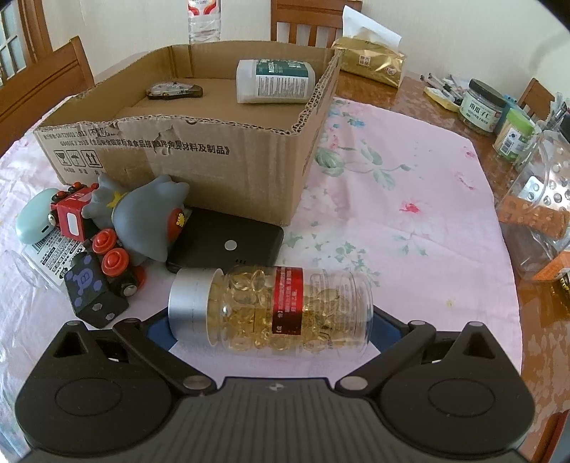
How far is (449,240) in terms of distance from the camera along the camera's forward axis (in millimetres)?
181

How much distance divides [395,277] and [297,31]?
3.851 feet

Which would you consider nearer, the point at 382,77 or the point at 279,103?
the point at 279,103

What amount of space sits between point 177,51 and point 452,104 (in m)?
0.446

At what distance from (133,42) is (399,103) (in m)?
1.525

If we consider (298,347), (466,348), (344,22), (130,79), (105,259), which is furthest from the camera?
(344,22)

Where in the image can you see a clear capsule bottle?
(285, 310)

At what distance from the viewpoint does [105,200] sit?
0.475ft

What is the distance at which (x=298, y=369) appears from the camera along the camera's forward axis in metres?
0.131

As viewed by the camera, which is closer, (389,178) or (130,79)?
(389,178)

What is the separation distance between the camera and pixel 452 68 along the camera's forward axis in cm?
81.5

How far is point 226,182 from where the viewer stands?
0.152 meters

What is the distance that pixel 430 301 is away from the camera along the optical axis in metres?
0.152

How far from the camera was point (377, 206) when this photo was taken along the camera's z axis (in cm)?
19.8

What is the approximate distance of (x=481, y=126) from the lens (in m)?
0.294

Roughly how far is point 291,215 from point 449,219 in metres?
0.142

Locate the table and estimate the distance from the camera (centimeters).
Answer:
(410,220), 19.0 centimeters

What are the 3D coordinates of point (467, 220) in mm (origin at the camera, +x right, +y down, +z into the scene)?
(171, -21, 193)

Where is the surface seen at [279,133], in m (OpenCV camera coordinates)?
(0.001, -0.053, 0.118)
